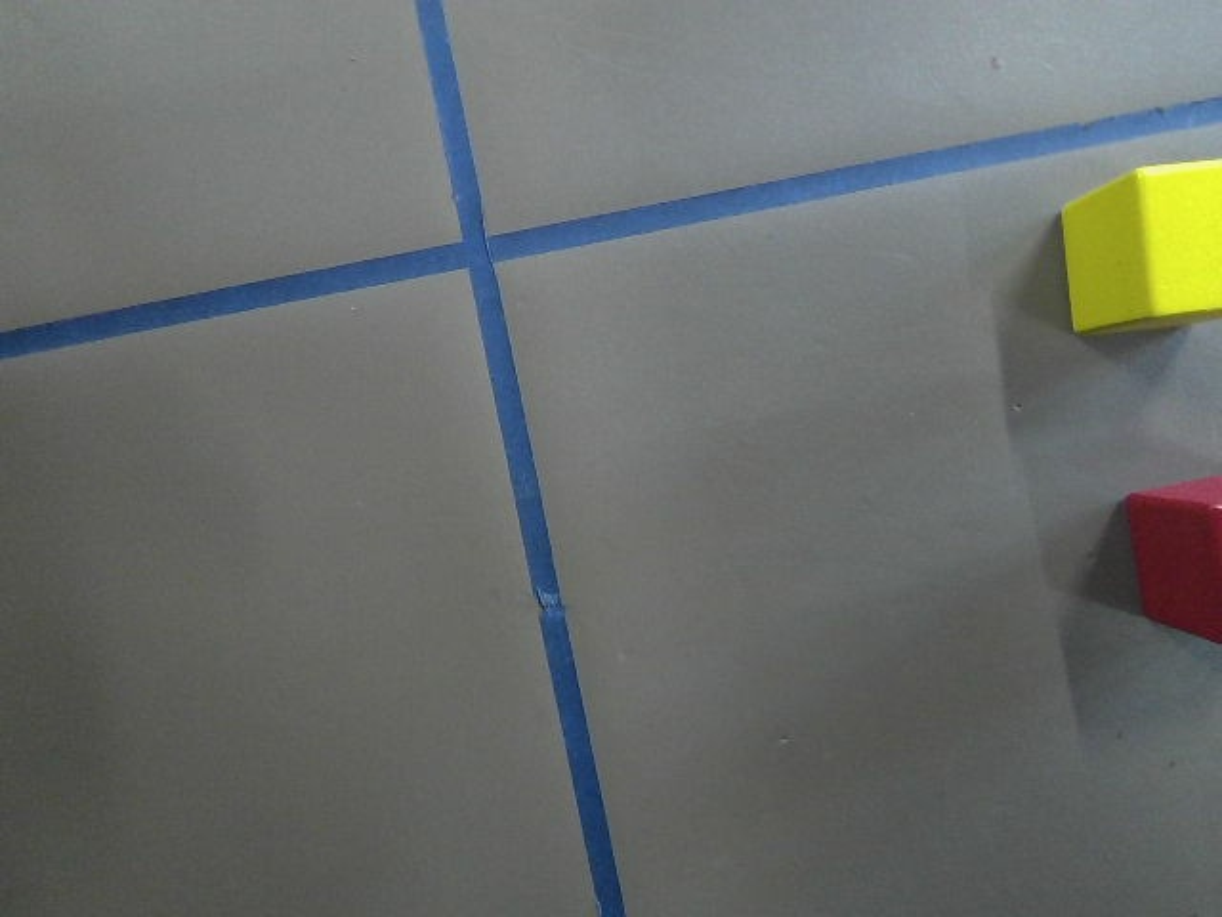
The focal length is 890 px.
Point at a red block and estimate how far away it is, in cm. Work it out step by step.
Location: (1173, 520)
Opposite edges: (1174, 486), (1174, 625)
Apparent size = 625 − 486 = 139 px
True size ≈ 5.1 cm
Distance = focal length × true size ÷ apparent size = 890 × 5.1 ÷ 139 = 32.7 cm
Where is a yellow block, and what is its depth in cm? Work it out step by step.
Location: (1142, 237)
Opposite edges: (1139, 169), (1155, 325)
Apparent size = √((1155 − 1139)² + (325 − 169)²) = 157 px
True size ≈ 5.1 cm
Distance = focal length × true size ÷ apparent size = 890 × 5.1 ÷ 157 = 28.9 cm
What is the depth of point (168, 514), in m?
0.33
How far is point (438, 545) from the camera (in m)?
0.33
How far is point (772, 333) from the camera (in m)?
0.34
